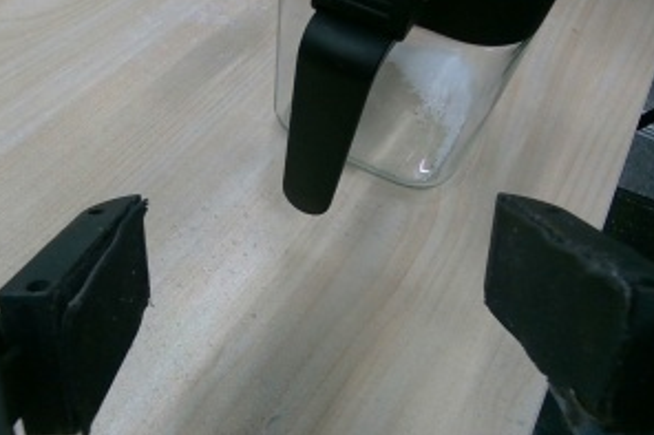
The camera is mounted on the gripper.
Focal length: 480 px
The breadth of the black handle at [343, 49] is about 1.7 centimetres.
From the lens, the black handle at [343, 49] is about 10.5 centimetres away.
